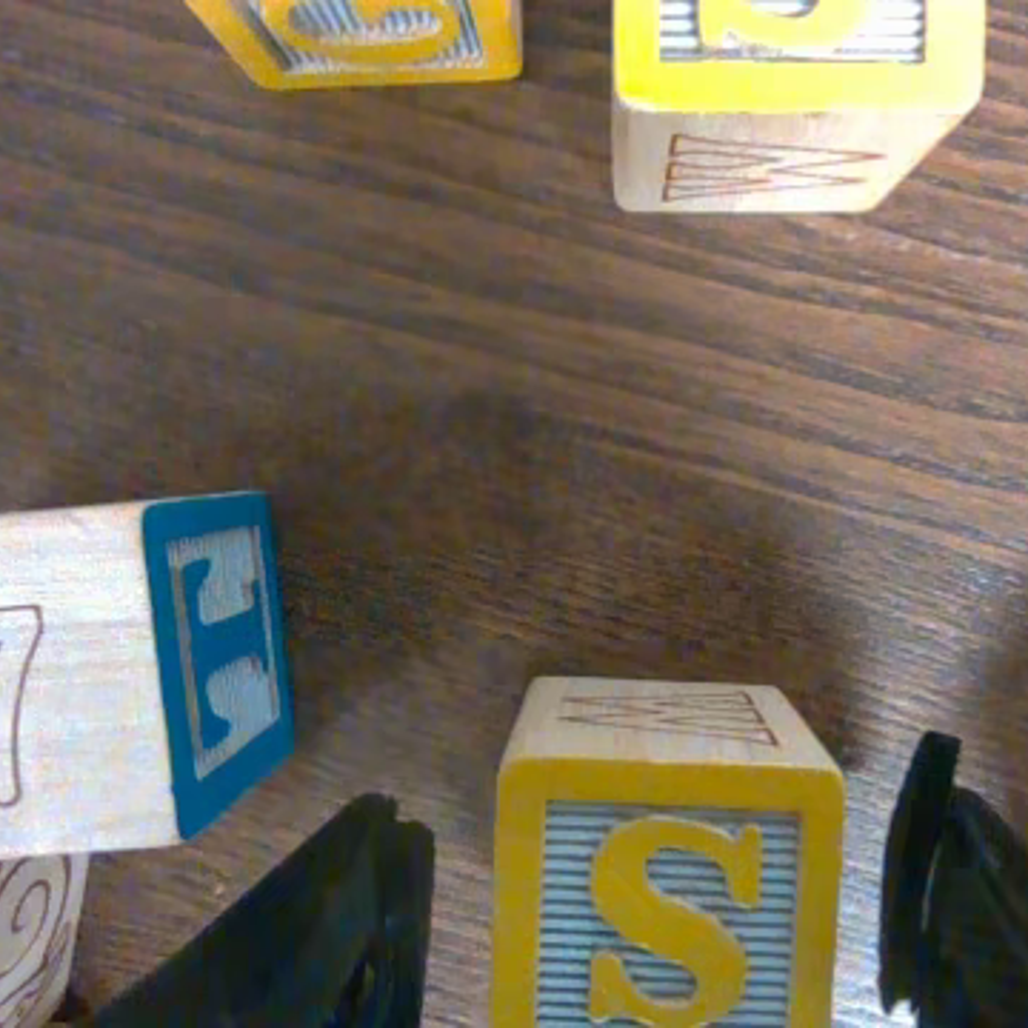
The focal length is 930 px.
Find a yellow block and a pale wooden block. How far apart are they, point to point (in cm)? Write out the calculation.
Yellow block: pixel (666, 826), depth: about 7.9 cm
Pale wooden block: pixel (47, 646), depth: about 7.9 cm
Gap across the image: about 5.6 cm
Depth gap = 7.9 - 7.9 = 0.0 cm
Distance = sqrt(gap across the image^2 + depth gap^2) = sqrt(5.6^2 + 0.0^2) = 5.6 cm
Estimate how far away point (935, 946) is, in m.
0.086
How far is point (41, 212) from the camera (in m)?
0.108
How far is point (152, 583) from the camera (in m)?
0.080
